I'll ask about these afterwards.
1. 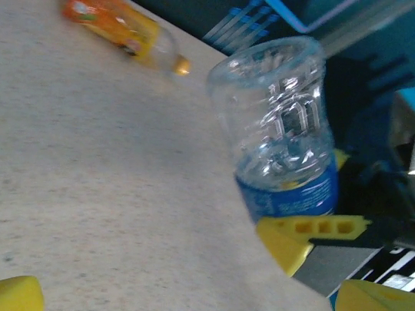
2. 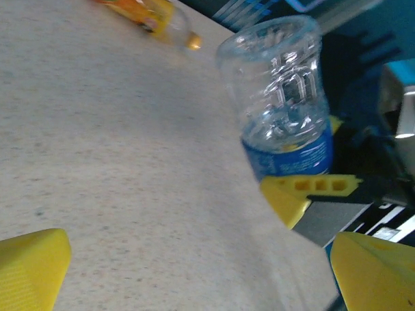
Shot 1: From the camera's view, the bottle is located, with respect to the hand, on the left.
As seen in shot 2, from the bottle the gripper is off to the right.
